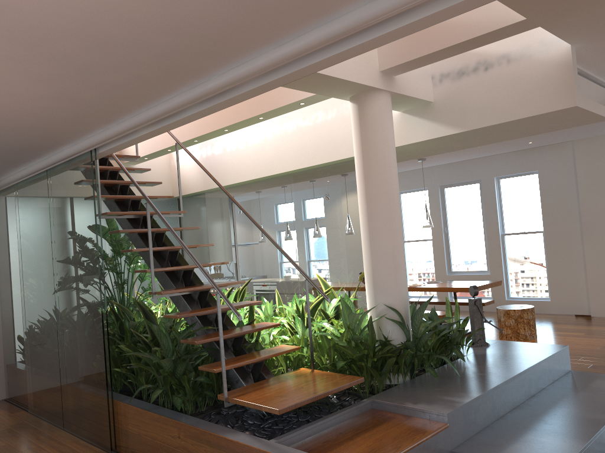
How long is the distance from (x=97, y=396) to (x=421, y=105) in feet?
11.7

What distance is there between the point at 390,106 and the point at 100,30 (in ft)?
8.29

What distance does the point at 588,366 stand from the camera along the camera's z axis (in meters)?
5.22

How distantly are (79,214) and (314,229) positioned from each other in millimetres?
2491

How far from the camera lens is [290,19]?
2096 millimetres

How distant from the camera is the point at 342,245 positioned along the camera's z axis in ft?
18.0

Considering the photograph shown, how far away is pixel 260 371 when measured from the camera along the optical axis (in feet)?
12.2

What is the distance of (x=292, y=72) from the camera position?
8.21 ft

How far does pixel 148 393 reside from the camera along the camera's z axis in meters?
4.24

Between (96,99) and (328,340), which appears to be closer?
(96,99)

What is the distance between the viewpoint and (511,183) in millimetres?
8955

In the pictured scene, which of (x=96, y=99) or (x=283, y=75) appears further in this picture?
(x=96, y=99)

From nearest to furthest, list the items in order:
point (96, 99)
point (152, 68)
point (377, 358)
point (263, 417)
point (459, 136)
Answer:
point (152, 68)
point (96, 99)
point (263, 417)
point (377, 358)
point (459, 136)

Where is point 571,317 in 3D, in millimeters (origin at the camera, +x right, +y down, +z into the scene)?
(4121, 1389, 8022)

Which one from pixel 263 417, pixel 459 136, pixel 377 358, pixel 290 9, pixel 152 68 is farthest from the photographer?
pixel 459 136

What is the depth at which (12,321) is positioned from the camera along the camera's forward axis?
557 cm

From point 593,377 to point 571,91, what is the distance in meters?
2.34

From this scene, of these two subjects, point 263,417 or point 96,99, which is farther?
point 263,417

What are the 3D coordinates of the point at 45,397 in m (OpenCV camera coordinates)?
(-2.37, 1.58, 4.84)

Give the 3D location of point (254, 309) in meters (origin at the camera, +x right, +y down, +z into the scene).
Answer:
(-0.42, 0.72, 4.58)

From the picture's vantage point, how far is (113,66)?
2451mm

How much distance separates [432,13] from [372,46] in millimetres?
348

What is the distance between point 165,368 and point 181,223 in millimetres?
4225
